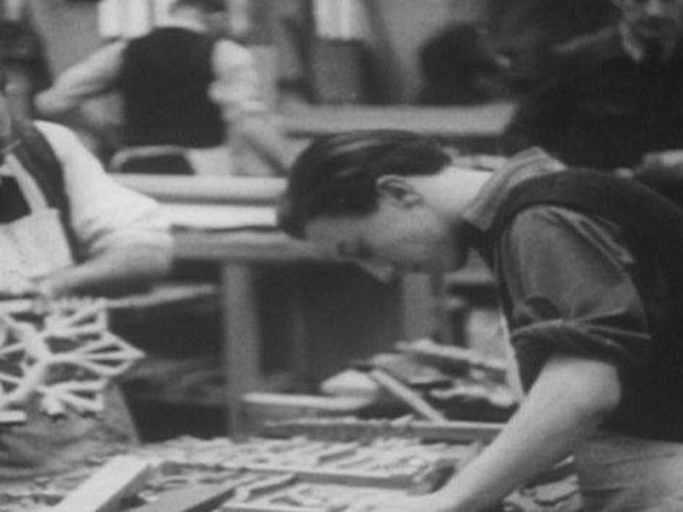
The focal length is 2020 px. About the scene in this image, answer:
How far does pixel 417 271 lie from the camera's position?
296 centimetres

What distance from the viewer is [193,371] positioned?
21.7ft

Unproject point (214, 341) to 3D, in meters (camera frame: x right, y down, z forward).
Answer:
(-0.42, 0.28, 6.70)

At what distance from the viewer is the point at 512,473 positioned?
2746 mm

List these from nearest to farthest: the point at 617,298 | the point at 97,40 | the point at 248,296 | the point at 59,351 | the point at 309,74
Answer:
1. the point at 617,298
2. the point at 59,351
3. the point at 248,296
4. the point at 97,40
5. the point at 309,74

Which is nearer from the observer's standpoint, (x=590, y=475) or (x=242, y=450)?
(x=590, y=475)

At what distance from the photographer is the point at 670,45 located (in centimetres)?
550

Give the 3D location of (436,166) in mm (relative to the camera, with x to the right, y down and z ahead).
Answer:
(134, -127, 2865)

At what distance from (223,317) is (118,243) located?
2.40 meters

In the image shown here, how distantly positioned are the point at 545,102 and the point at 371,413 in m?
1.52

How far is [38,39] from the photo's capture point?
992 centimetres

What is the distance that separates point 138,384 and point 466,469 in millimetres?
3792

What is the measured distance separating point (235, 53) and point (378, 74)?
6238 millimetres

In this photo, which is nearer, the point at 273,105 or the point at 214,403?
the point at 214,403

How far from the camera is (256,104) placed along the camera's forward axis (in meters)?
7.38

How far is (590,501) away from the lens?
296 centimetres

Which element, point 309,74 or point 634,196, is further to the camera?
point 309,74

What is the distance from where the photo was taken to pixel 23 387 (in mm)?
3329

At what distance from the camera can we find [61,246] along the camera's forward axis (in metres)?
3.98

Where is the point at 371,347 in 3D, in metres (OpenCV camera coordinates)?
(0.10, 0.30, 6.62)

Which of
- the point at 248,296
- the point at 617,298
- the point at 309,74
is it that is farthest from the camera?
the point at 309,74

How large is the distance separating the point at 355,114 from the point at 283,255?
5310mm

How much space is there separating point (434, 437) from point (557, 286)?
112 cm
